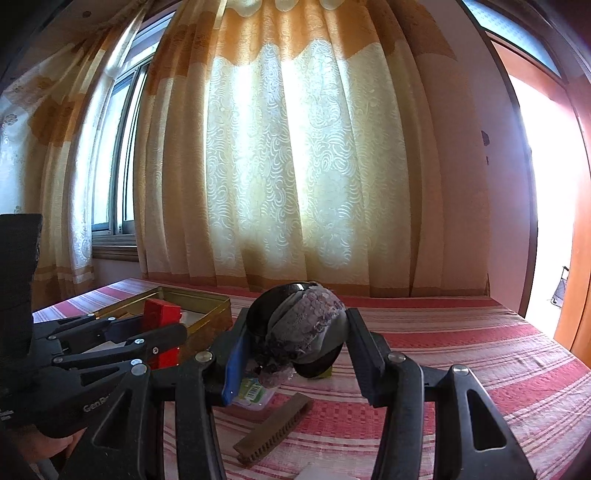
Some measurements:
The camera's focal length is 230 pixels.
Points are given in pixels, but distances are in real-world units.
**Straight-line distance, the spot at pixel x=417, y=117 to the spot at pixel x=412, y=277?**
39.7 cm

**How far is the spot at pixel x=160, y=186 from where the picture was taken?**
56.8 cm

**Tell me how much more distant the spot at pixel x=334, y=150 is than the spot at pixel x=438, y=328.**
12.2 cm

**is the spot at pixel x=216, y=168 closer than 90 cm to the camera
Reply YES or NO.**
YES

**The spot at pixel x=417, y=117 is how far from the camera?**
41.0 cm

